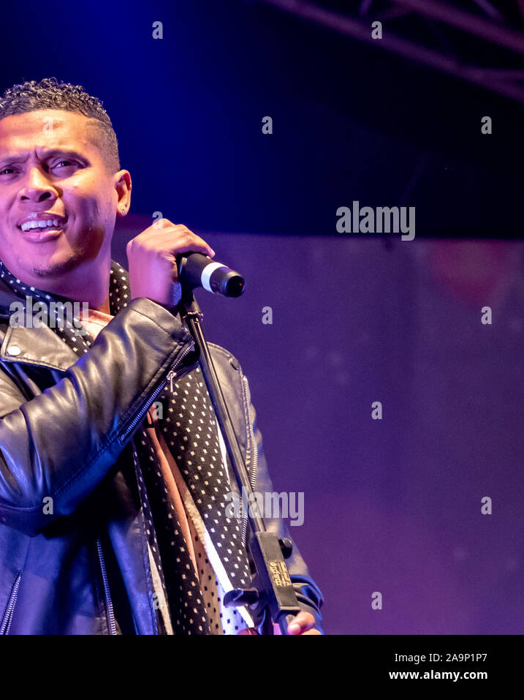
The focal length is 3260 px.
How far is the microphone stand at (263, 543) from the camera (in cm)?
342.7
